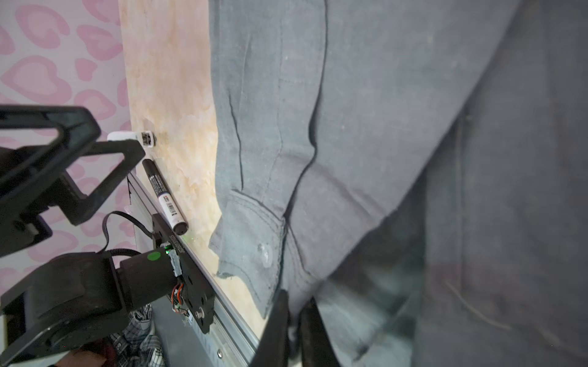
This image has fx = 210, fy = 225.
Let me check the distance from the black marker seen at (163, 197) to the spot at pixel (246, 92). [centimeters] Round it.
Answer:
about 24cm
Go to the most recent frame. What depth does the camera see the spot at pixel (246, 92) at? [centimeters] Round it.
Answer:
about 12cm
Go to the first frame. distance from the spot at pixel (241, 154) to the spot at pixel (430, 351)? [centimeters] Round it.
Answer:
about 12cm
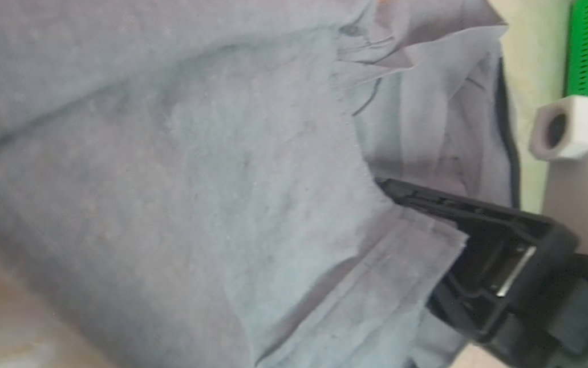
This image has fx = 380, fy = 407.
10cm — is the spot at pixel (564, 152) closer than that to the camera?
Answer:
nope
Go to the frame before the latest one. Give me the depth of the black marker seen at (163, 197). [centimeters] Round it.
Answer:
about 29cm
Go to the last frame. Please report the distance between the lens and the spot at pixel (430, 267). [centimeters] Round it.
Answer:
about 20cm
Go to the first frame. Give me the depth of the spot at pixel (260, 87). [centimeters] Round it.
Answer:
about 11cm
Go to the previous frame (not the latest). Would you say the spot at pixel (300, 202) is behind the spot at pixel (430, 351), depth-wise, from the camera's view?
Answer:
yep
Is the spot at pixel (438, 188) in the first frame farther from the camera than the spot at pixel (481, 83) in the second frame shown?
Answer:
nope
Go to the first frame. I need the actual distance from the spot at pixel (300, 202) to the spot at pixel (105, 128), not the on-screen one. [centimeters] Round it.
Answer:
about 55cm
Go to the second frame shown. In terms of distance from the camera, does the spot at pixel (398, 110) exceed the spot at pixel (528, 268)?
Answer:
yep
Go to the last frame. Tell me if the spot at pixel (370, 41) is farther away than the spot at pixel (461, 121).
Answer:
nope
